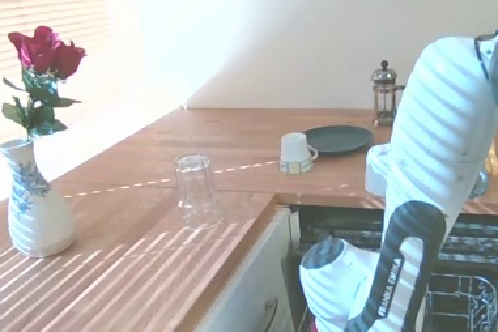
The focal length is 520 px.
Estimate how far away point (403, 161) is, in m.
0.61
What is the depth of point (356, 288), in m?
0.74
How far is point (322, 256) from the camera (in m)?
0.73
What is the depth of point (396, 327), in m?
0.63
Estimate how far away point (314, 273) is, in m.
0.72
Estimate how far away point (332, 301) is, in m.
0.73
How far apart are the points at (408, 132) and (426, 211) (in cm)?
9.4
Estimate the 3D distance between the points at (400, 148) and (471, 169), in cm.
8.4
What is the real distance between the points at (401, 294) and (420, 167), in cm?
15.4
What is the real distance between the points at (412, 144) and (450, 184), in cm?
6.3
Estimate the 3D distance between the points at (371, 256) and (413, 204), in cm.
16.9
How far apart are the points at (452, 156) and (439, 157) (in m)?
0.01
